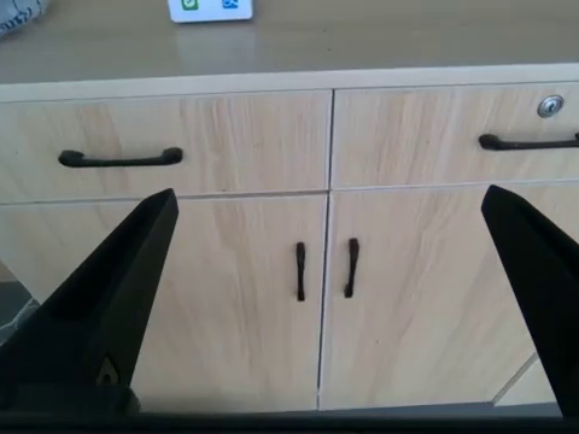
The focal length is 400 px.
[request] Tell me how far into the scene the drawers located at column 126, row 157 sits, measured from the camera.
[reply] 44.1 cm
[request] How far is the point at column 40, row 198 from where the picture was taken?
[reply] 48.9 cm
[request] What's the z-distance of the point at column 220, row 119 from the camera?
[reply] 40.9 cm
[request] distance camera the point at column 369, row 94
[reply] 39.3 cm
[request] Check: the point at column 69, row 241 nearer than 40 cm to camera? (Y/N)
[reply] N
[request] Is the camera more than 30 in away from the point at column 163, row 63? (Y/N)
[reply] N
